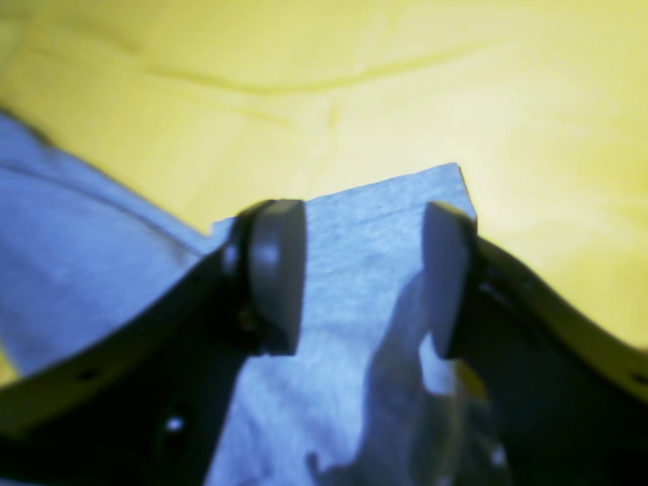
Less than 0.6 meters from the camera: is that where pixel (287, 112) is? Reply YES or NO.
YES.

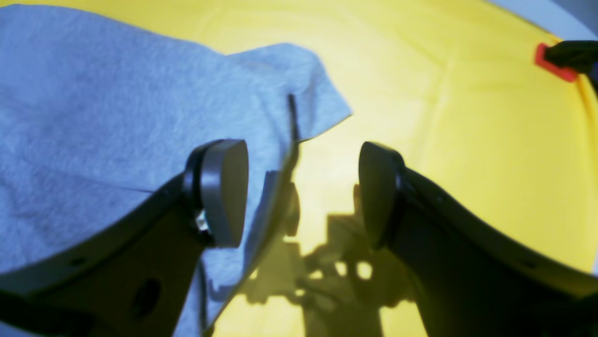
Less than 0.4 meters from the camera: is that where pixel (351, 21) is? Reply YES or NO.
YES.

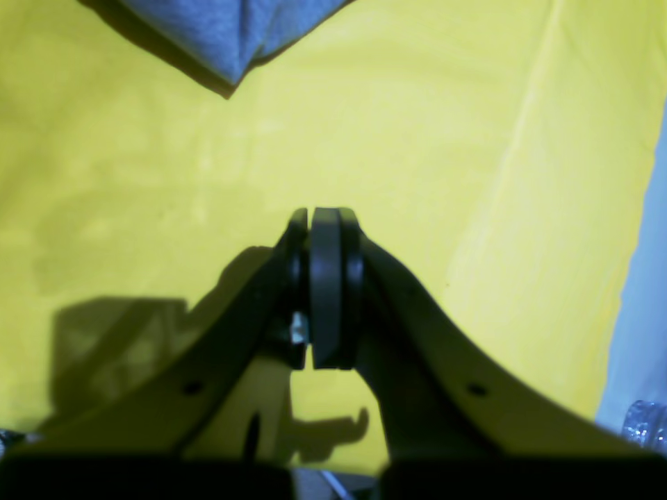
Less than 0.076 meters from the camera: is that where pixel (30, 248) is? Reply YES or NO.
NO.

